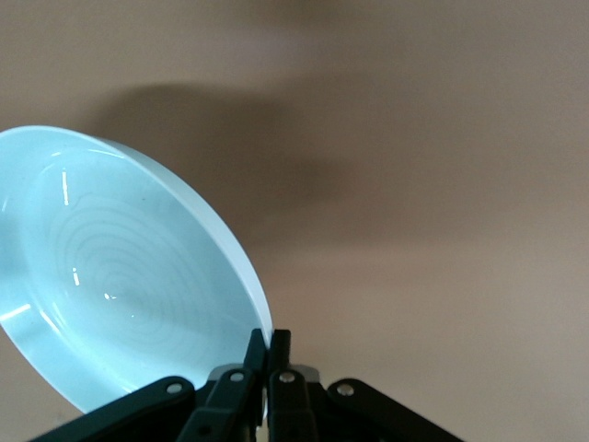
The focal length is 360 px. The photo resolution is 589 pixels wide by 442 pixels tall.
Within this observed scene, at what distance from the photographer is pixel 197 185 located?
0.266 m

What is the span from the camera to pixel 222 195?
0.271 meters

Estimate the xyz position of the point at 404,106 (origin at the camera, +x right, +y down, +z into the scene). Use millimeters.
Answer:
(70, -76, 231)

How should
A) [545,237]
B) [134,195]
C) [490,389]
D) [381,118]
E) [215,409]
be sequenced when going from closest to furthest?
[215,409] → [134,195] → [381,118] → [545,237] → [490,389]

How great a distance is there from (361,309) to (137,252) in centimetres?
24.3

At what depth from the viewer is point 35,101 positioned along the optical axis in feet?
0.746

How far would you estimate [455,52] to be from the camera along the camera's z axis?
0.211 meters

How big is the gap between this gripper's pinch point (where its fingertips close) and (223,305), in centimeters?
3.2

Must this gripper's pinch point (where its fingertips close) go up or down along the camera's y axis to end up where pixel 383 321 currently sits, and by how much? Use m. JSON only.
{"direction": "down", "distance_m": 0.042}

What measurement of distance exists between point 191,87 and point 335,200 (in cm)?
12.8

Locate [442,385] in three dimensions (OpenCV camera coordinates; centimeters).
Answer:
(18.1, 20.3, 44.0)

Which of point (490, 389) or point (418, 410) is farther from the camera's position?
point (418, 410)

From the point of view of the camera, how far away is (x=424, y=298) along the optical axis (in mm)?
343

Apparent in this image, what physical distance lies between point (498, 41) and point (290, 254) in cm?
20.9

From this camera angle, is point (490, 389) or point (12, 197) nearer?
point (12, 197)

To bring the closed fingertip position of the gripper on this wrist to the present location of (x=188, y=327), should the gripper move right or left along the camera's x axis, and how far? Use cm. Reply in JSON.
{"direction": "left", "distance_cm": 4.3}

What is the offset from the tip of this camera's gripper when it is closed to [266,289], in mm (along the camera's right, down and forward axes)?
(-18, 3, 170)

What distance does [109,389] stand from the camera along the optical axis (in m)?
0.194

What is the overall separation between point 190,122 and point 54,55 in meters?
0.085

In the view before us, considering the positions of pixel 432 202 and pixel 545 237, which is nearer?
pixel 432 202

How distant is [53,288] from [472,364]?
1.390 ft

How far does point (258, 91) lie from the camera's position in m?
0.225

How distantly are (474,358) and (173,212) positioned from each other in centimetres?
39.7

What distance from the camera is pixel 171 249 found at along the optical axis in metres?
0.159

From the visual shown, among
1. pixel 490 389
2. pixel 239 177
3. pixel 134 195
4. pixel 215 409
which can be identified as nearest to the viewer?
pixel 215 409

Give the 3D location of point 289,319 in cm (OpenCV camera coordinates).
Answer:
(-0.7, 9.8, 36.1)

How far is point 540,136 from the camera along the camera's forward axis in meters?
0.244
